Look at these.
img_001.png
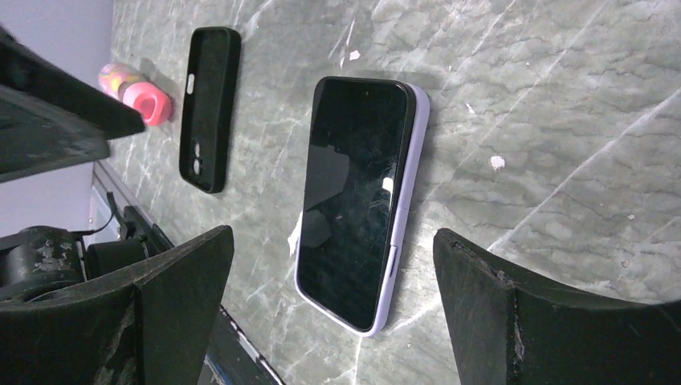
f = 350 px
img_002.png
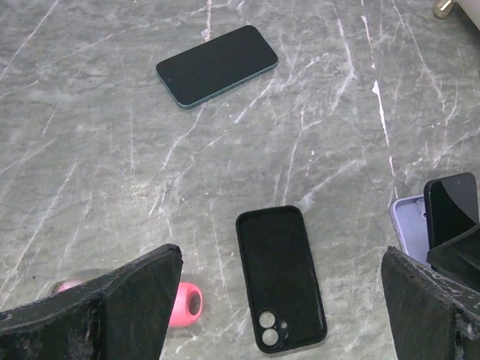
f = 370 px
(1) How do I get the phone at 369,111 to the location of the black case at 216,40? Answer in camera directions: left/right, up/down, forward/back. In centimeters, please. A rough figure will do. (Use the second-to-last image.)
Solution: 13 centimeters left; 10 centimeters up; 13 centimeters forward
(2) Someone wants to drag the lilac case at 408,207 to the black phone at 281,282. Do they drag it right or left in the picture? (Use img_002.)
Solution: left
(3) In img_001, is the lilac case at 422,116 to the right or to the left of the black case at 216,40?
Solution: right
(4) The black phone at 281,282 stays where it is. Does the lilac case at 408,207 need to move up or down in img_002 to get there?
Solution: down
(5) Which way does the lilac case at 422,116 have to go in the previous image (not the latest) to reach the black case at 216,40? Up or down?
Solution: up
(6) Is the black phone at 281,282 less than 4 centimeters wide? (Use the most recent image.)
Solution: no
